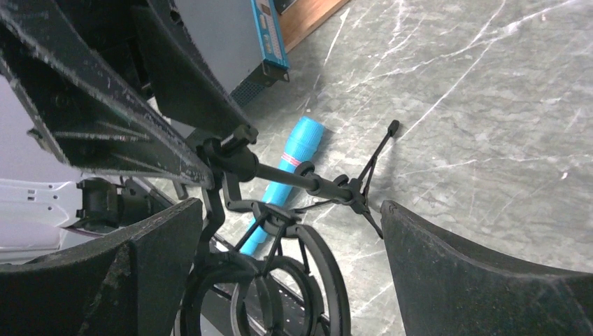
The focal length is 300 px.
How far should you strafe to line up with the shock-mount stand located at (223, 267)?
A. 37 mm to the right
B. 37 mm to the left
B
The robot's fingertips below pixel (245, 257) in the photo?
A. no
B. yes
A
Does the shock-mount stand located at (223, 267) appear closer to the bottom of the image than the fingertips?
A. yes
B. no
A
